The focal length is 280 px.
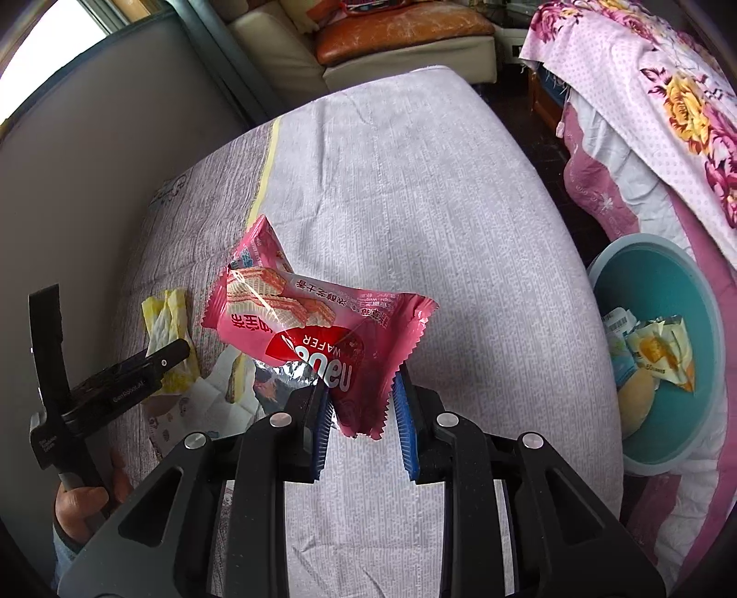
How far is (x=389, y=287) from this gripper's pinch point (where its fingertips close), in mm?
71

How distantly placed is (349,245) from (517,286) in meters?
0.120

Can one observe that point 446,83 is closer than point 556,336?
No

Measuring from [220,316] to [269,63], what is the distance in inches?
39.33

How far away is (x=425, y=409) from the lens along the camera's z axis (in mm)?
85

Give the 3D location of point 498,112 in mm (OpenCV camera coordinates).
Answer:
(543, -746, 874)

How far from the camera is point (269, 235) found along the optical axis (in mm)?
129

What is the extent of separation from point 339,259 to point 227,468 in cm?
16.3

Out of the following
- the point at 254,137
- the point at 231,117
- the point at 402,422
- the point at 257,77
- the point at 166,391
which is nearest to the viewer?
the point at 402,422

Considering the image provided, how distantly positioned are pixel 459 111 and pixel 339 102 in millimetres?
155

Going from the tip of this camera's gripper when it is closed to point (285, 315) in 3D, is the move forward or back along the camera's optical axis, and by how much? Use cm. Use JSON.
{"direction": "back", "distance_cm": 2.8}

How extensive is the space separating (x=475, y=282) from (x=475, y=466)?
0.130m

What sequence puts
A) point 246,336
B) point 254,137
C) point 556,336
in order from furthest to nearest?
point 254,137
point 556,336
point 246,336

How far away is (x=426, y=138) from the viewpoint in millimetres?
231

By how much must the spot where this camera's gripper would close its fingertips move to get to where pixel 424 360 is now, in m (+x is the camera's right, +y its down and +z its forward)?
(0.034, 0.000, 0.030)

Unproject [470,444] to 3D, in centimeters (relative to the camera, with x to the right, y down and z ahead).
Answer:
(2.8, 3.9, 6.4)

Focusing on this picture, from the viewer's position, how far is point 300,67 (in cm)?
71.0

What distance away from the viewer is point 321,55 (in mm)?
700

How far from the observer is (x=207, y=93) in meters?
0.690

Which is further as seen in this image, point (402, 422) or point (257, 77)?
point (257, 77)

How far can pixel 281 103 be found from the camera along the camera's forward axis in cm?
81.9

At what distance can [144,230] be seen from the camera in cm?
36.9

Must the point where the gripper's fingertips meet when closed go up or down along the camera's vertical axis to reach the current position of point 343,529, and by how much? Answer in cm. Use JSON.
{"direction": "down", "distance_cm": 10.7}

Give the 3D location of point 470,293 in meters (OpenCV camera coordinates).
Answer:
(0.066, -0.002, 0.166)

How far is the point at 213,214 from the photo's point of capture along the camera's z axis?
29.4 centimetres

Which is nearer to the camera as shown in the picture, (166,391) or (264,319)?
(264,319)

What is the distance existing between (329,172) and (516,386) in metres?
0.231
